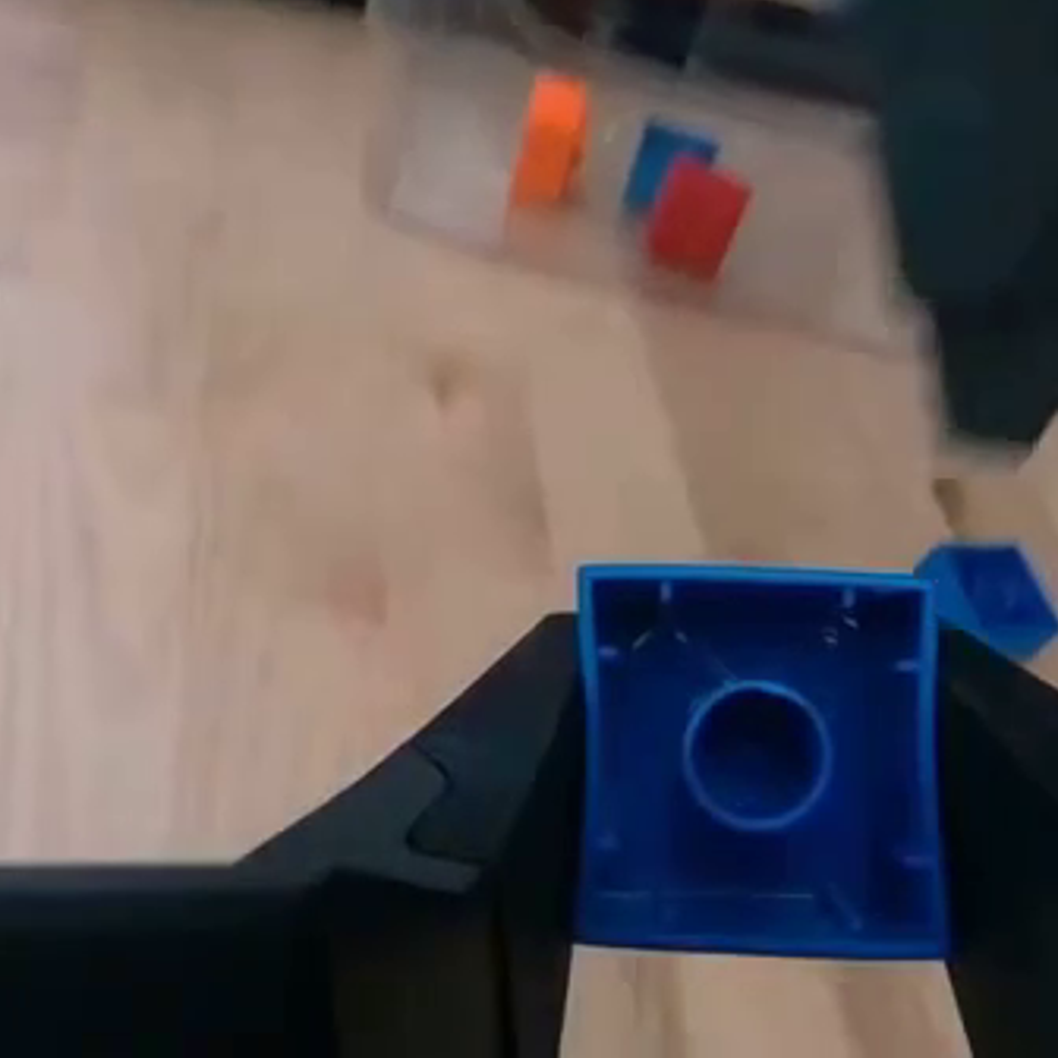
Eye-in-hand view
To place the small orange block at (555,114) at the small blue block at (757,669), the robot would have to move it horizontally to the right in the image.
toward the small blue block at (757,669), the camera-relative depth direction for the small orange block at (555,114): closer
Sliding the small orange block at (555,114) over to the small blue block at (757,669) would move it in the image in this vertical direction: down.
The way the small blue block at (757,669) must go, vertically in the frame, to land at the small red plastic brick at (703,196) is up.
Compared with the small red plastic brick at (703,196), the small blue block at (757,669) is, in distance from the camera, closer.
